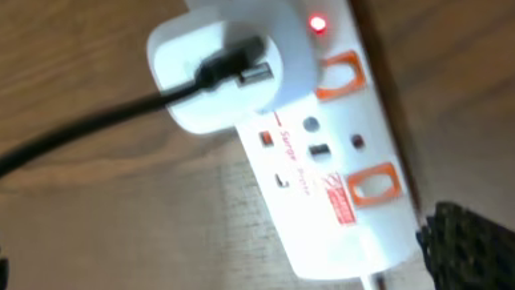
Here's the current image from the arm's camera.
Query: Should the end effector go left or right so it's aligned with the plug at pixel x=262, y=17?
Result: I'm going with right.
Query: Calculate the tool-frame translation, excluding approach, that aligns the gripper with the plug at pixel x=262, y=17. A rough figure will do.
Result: Shift 2 centimetres right and 3 centimetres up.
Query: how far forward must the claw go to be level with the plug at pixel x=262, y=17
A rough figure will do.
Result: 8 centimetres along the approach axis.
